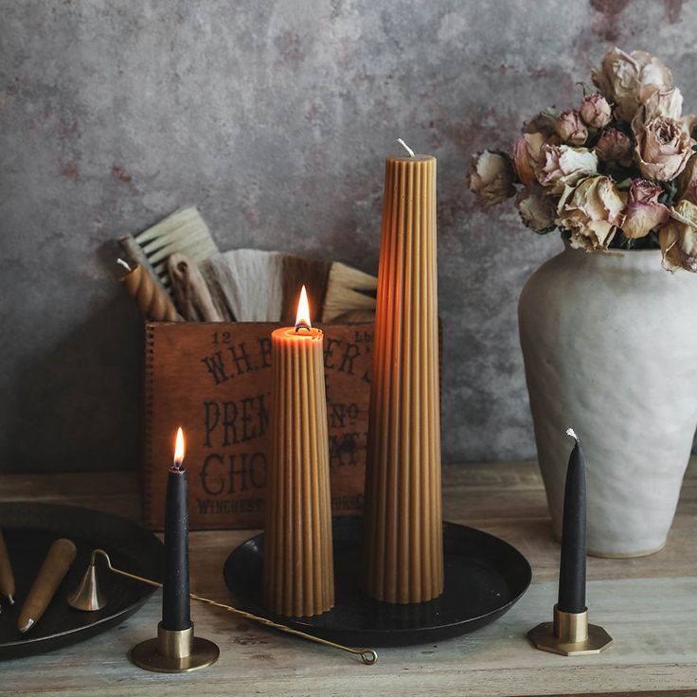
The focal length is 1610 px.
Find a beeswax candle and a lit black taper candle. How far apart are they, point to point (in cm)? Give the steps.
Beeswax candle: at (405, 398), depth ≈ 102.4 cm
Lit black taper candle: at (175, 547), depth ≈ 94.6 cm
Gap across the image ≈ 16.2 cm
Depth gap = 102.4 − 94.6 = 7.8 cm
Total distance = √(gap across the image² + depth gap²) = √(16.2² + 7.8²) = 18.0 cm
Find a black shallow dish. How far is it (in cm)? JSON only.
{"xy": [388, 624], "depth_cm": 101.3}
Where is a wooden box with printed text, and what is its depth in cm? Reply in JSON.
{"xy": [240, 417], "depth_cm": 116.4}
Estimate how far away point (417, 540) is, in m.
1.041
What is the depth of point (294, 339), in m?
0.986
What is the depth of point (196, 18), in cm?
121.4
